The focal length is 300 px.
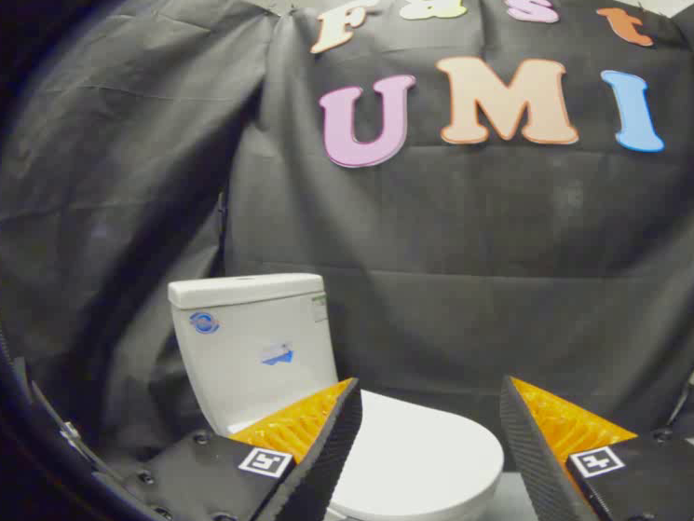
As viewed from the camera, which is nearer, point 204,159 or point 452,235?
point 452,235

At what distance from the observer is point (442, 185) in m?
0.687

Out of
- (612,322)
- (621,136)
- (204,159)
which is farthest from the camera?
(204,159)

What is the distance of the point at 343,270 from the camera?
32.82 inches

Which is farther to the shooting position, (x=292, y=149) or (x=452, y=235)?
(x=292, y=149)

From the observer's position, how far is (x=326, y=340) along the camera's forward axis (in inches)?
27.72

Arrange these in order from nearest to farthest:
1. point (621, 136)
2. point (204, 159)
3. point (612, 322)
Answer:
point (621, 136)
point (612, 322)
point (204, 159)

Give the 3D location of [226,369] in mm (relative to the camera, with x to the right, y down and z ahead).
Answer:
(-243, 225, 516)

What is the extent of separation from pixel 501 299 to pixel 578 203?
0.332 metres

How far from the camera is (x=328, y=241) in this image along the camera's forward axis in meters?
0.847

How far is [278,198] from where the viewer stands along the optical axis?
908 millimetres

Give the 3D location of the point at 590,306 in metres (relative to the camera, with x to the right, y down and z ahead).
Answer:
(0.583, 0.132, 0.564)

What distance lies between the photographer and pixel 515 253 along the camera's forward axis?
25.00 inches

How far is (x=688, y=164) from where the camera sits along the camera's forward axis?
0.366 m

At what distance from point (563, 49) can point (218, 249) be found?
123.0 cm

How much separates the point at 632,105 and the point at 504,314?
746mm

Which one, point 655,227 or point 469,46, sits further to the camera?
point 469,46

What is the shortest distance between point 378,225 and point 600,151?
1.994 ft

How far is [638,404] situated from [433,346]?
0.689 metres

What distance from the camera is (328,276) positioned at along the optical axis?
0.856m

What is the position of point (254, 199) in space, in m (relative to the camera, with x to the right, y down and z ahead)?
(-0.306, -0.216, 0.939)

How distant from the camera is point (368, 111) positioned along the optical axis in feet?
2.461

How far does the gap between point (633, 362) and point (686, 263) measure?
0.354 meters
